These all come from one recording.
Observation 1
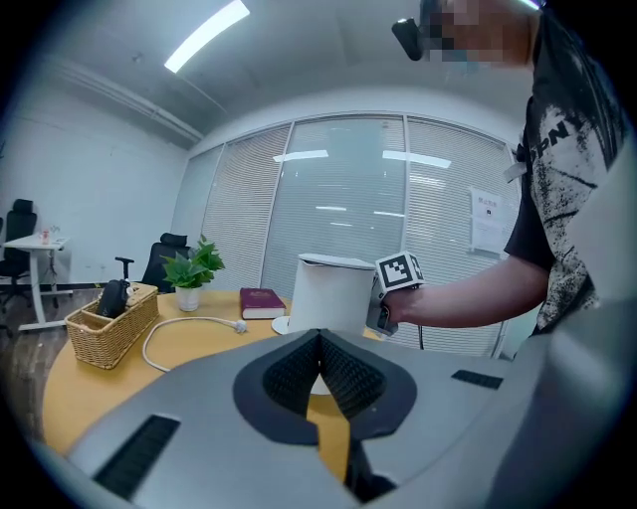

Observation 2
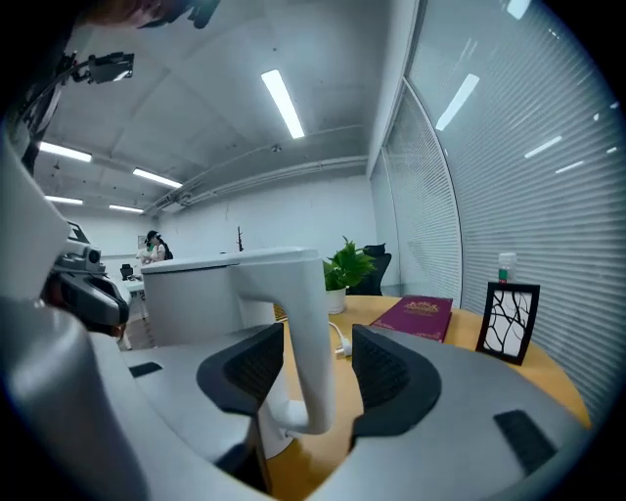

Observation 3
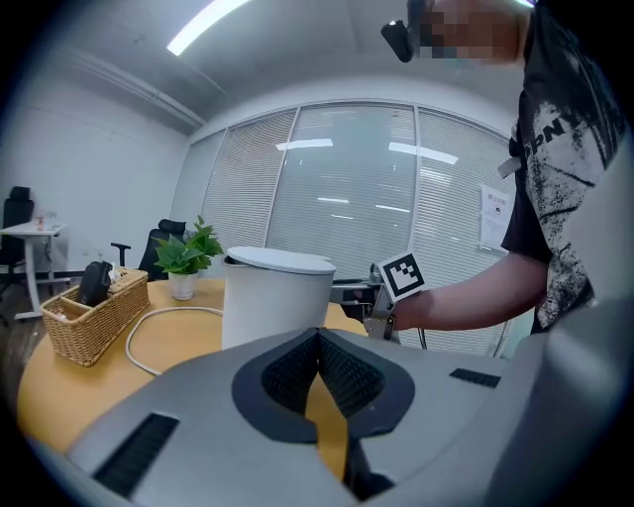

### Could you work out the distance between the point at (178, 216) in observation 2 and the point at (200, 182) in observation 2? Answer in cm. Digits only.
182.6

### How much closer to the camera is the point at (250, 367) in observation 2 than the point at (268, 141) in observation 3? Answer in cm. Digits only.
124.0

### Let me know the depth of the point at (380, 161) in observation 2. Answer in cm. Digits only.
199.7

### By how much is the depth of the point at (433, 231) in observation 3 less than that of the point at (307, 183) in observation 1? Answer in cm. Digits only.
36.2

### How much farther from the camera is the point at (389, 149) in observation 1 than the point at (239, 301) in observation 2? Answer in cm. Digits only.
92.5

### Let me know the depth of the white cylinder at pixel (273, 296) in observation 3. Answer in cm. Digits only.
12.6

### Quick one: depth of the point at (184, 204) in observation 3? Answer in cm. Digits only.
176.0

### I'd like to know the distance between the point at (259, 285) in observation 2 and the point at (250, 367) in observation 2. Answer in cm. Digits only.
4.8

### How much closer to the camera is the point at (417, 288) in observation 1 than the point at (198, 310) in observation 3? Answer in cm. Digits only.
14.0

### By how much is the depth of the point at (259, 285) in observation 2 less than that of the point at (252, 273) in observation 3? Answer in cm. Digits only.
3.2

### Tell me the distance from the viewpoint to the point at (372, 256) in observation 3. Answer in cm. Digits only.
99.3

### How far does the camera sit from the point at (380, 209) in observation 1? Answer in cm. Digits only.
103.7

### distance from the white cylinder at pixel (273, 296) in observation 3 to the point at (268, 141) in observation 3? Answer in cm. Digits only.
175.3

